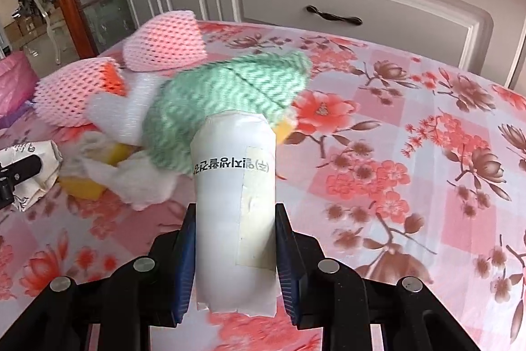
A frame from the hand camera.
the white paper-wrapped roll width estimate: 3 cm
